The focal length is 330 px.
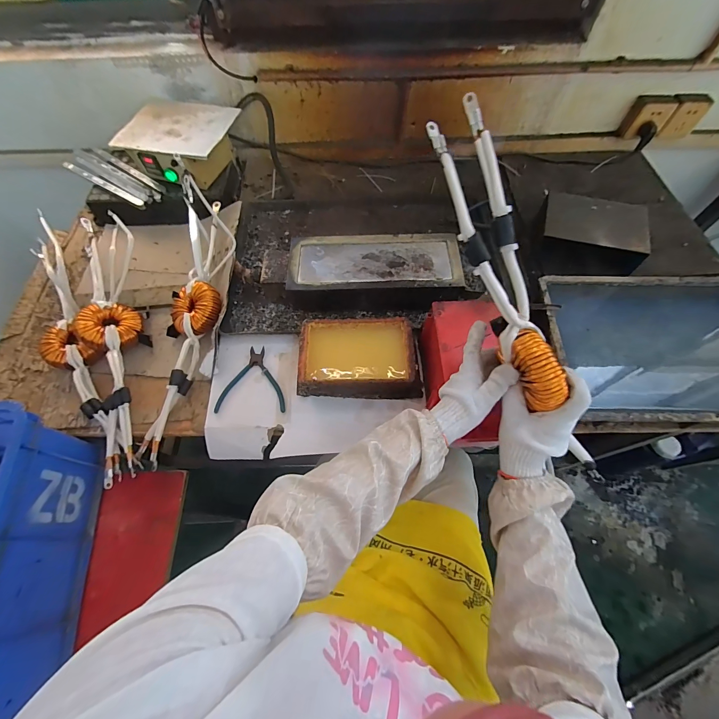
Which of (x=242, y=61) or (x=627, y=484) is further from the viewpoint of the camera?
(x=627, y=484)

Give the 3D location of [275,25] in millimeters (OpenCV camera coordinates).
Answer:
(-192, -761, 756)

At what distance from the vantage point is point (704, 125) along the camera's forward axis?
0.914 metres

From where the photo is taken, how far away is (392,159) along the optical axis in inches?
38.75

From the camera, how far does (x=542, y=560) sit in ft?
1.167

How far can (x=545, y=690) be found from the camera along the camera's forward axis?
29.6 cm

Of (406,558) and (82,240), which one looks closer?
(406,558)

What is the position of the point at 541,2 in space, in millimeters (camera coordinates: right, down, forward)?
(398, -780, 724)

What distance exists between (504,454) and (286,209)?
768 millimetres

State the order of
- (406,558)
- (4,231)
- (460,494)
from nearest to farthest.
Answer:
(406,558) < (460,494) < (4,231)

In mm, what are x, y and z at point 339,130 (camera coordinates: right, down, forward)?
(-56, -643, 931)

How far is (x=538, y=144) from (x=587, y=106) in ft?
0.418

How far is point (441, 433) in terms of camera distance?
41.4 centimetres

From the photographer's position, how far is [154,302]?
75.4cm

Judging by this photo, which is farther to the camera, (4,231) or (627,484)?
(627,484)

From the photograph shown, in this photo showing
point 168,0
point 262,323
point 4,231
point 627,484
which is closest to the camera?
point 262,323

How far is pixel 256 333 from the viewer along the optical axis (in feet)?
2.219

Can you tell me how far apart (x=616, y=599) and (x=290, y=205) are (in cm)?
162.8

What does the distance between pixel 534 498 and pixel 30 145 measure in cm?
169.6

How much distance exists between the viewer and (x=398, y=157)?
0.978m

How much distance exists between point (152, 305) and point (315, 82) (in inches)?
27.09

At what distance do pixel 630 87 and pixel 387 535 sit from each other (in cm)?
122.0

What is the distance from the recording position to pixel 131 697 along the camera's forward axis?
15.1cm
